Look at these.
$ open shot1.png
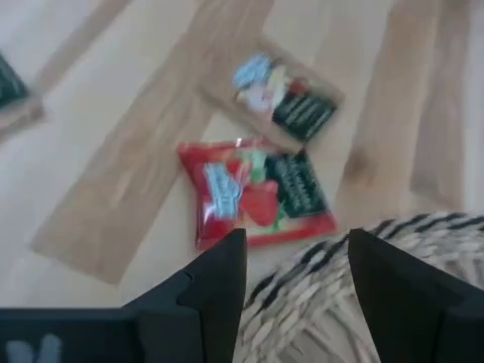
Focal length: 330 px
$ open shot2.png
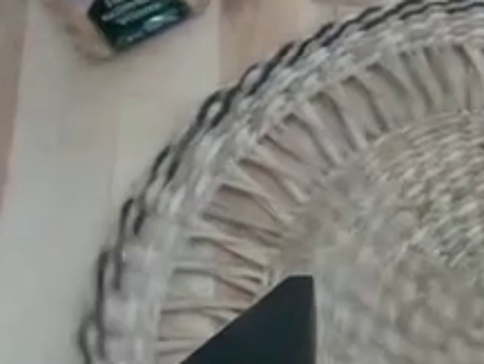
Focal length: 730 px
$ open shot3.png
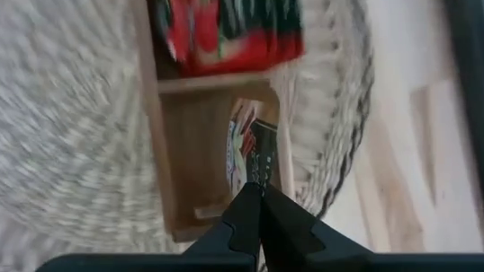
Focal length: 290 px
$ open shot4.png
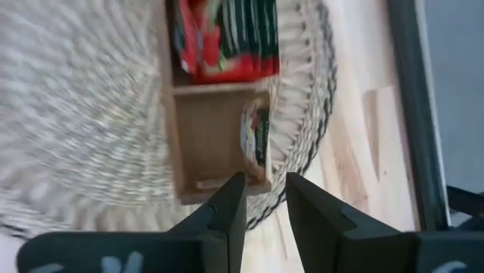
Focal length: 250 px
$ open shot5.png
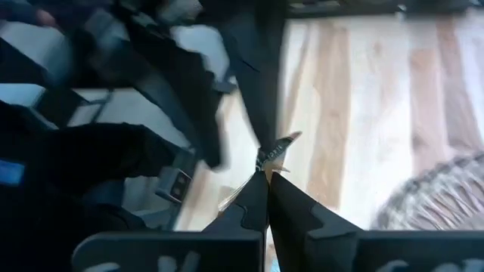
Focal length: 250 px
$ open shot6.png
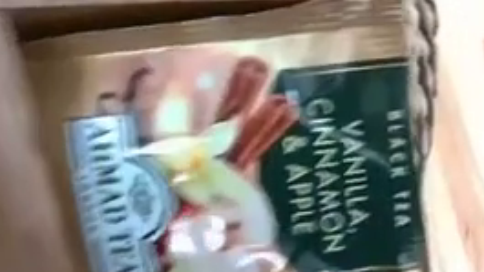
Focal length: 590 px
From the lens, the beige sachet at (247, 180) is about 4 in away.
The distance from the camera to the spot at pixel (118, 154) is 4 in.
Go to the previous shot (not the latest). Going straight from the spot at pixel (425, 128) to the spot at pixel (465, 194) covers 4 in.
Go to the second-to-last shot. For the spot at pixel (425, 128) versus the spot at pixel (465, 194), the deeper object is the spot at pixel (425, 128).
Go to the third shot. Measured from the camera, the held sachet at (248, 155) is 5 in away.
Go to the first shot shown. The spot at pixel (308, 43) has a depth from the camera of 10 in.
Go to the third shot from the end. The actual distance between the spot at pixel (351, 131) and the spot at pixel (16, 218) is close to 13 in.
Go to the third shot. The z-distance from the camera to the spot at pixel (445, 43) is 10 in.
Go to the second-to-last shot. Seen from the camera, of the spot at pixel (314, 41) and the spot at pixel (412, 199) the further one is the spot at pixel (314, 41).
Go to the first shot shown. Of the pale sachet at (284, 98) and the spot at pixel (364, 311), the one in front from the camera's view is the spot at pixel (364, 311).
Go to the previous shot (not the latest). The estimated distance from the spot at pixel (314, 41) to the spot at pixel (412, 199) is 14 in.
